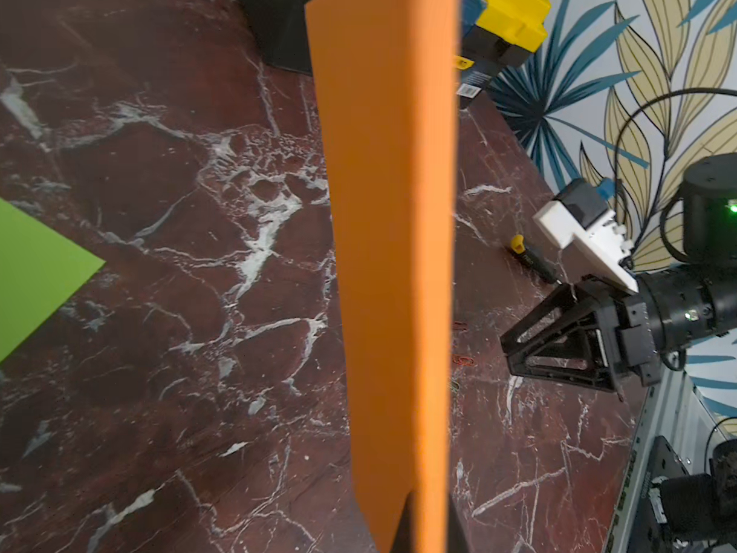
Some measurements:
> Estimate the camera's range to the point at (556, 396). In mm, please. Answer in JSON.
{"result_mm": 453}
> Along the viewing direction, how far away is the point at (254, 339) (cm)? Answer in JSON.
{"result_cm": 30.9}
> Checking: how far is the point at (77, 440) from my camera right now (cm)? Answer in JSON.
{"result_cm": 23.9}
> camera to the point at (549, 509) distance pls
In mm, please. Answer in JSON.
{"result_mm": 376}
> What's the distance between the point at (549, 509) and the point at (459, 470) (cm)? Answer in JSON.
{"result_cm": 11.7}
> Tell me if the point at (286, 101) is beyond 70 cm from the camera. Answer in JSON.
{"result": false}
